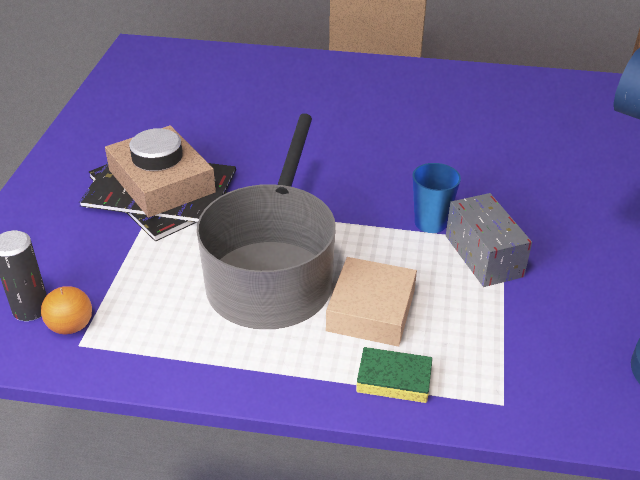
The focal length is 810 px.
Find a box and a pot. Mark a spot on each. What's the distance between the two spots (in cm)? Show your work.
Box: at (488, 239), depth ≈ 121.1 cm
Pot: at (266, 244), depth ≈ 130.3 cm
Difference in the image plane ≈ 33.9 cm
Depth difference = 130.3 - 121.1 = 9.2 cm
Total distance = √(difference in the image plane² + depth difference²) = √(33.9² + 9.2²) = 35.1 cm
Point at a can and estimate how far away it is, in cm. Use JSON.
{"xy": [21, 276], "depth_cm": 111.6}
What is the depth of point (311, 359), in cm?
112.3
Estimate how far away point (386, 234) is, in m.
1.332
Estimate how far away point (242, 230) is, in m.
1.280
